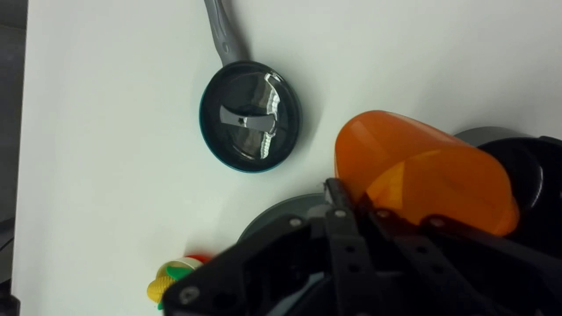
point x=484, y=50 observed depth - 0.29 m
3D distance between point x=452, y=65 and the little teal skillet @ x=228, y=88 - 0.22 m
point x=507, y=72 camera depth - 0.29 m
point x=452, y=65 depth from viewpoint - 0.30 m
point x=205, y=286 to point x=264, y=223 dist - 0.29 m
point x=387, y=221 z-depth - 0.12 m
